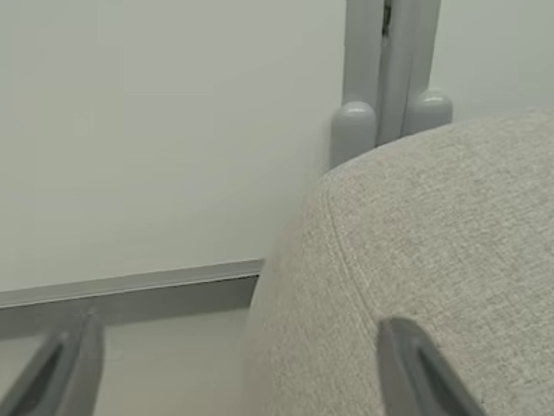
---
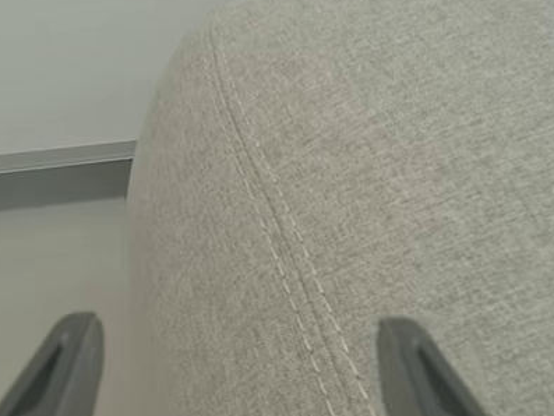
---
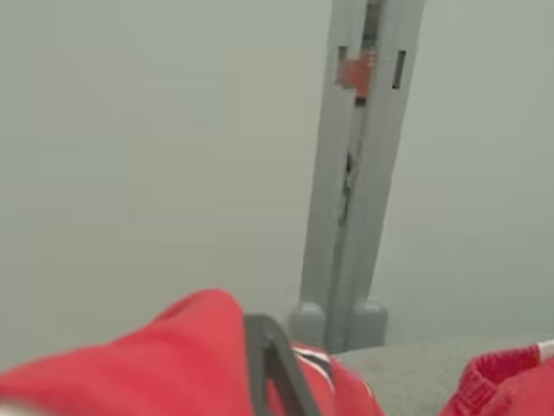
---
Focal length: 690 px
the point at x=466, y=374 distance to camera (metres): 0.355
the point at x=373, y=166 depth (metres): 0.689
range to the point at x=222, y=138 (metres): 0.646
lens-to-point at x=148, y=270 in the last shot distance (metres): 0.676
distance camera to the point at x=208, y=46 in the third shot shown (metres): 0.615
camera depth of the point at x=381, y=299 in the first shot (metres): 0.257
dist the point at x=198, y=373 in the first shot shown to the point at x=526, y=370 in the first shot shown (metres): 0.478
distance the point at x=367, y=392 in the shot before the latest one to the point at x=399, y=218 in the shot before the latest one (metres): 0.049
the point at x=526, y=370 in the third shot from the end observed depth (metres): 0.209
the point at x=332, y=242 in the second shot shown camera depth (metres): 0.181
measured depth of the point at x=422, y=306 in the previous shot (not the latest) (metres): 0.159
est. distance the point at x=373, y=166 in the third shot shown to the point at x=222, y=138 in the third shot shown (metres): 0.153
